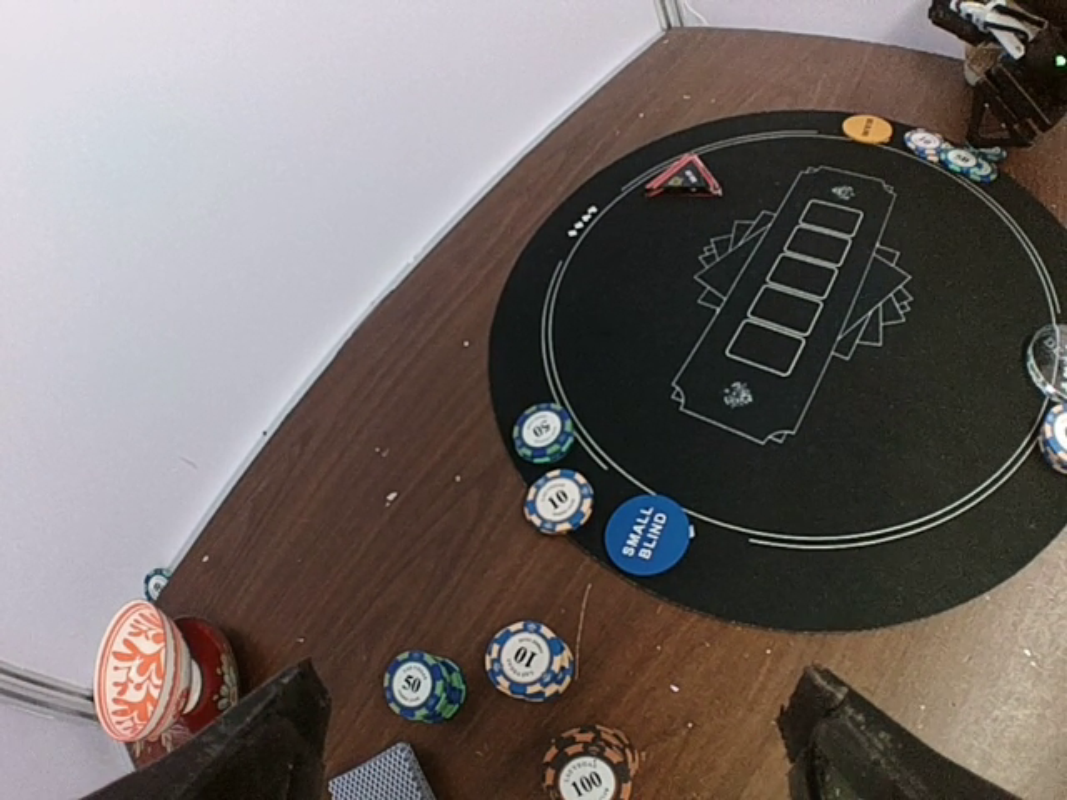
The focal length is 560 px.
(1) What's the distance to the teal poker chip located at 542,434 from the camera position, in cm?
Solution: 36.1 centimetres
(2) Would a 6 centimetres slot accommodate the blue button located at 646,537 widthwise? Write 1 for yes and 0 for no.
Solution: 1
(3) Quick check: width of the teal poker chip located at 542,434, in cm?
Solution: 4.2 centimetres
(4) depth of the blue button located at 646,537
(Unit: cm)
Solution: 30.7 centimetres
